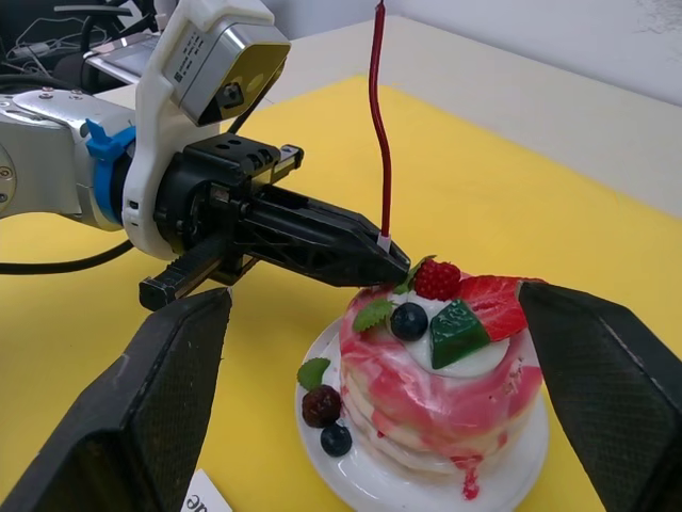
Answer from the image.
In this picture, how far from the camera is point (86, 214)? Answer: 7.8 in.
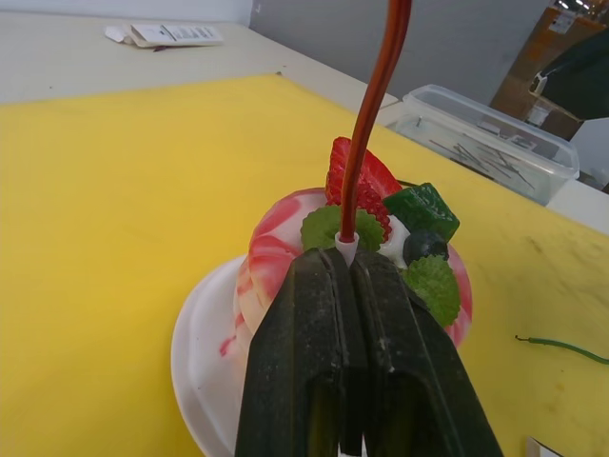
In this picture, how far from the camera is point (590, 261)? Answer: 12.7 in.
